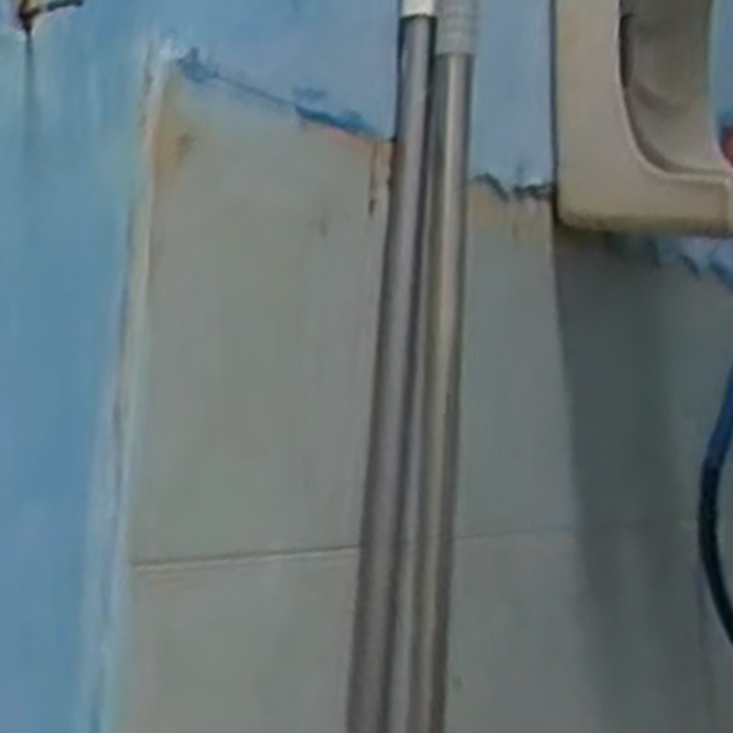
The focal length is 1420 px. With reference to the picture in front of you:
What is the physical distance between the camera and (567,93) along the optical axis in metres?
1.082

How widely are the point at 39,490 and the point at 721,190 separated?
0.549 metres

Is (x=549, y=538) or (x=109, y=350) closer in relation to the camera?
(x=109, y=350)

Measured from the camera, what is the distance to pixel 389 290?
2.872ft

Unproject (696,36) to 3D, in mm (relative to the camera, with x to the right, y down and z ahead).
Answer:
(270, -270, 1193)

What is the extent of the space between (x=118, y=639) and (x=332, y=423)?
22.0 cm

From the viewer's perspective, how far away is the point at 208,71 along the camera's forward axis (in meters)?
0.729

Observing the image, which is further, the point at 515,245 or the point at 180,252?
the point at 515,245

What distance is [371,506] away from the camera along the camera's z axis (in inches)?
34.52

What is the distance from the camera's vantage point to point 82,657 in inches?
26.45

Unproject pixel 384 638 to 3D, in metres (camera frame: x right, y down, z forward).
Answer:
(0.011, 0.167, 0.872)

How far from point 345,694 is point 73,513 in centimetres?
27.2

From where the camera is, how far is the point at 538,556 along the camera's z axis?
116.5 centimetres

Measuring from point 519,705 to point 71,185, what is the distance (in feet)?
2.138

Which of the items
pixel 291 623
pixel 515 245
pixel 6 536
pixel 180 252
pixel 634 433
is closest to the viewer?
pixel 6 536

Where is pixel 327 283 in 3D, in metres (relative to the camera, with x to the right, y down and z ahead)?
(-0.023, -0.049, 0.832)

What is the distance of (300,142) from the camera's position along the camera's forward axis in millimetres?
798

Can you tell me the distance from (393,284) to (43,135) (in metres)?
0.286

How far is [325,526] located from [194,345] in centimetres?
17.5

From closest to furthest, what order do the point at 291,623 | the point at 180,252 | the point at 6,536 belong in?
the point at 6,536 < the point at 180,252 < the point at 291,623

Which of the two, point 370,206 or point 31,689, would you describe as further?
point 370,206

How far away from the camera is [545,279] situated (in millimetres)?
1092

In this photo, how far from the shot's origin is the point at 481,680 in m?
1.120
